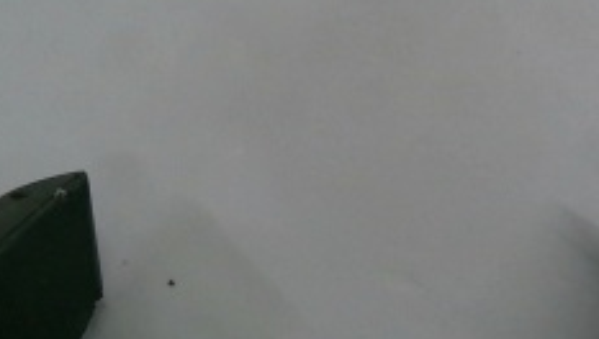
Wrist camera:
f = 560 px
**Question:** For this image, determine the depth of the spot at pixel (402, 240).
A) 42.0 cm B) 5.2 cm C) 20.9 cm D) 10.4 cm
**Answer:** D) 10.4 cm

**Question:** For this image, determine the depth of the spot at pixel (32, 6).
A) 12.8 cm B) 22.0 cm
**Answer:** A) 12.8 cm

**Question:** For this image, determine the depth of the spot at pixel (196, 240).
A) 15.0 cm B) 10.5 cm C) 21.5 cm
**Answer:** B) 10.5 cm

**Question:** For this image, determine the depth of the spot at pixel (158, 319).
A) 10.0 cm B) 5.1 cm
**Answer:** A) 10.0 cm

